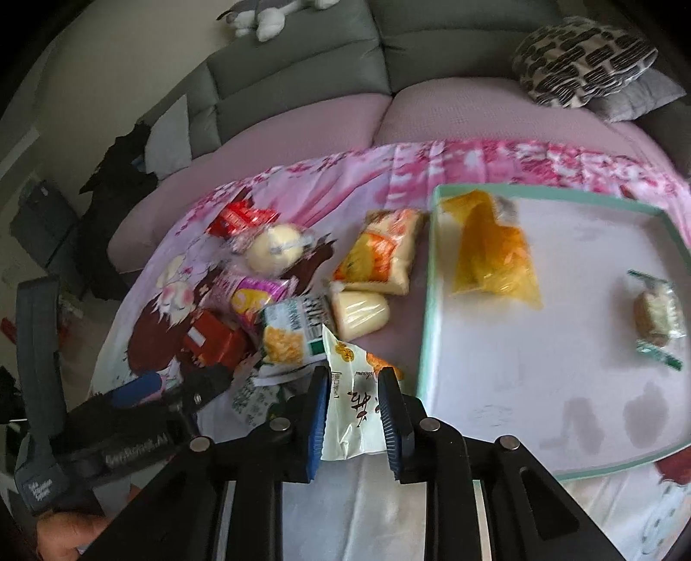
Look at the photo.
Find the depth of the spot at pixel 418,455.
2.8 inches, roughly.
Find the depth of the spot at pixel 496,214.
6.1 inches, roughly.
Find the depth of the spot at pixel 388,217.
8.0 inches, roughly.
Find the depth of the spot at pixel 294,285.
8.9 inches, roughly.
